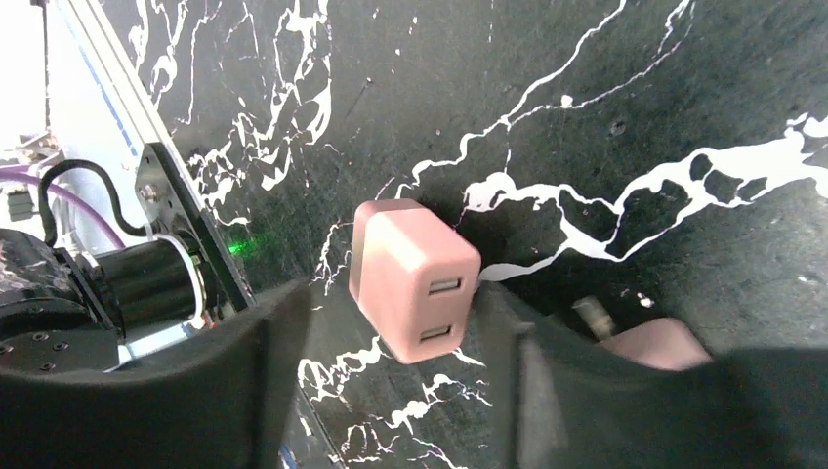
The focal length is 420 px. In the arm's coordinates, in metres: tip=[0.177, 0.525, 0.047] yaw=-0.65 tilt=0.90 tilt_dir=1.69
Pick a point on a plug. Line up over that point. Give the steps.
Plug: at (415, 263)
Going straight down, the gripper lands at: (392, 288)
Offset right in the picture ≈ 0.022 m
Offset up in the picture ≈ 0.018 m
Picture right, in the arm's axes = (cos(yaw), sin(yaw)) = (cos(-0.65), sin(-0.65)) = (0.796, -0.605)
Picture up, in the arm's axes = (-sin(yaw), cos(yaw)) = (0.605, 0.796)
Move = offset right × picture right + offset up × picture up = 0.022 × (0.796, -0.605) + 0.018 × (0.605, 0.796) = (0.028, 0.001) m
Goal = tip + move = (0.177, 0.525) + (0.028, 0.001) = (0.205, 0.526) m
Length of the move = √(0.028² + 0.001²) = 0.028 m
Lined up to begin with (within 0.02 m)? 0.028 ≥ 0.02, so no
